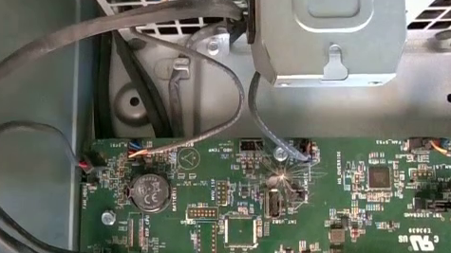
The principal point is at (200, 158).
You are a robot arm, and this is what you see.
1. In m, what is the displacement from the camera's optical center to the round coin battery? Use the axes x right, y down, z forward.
(-0.028, 0.018, 0.202)
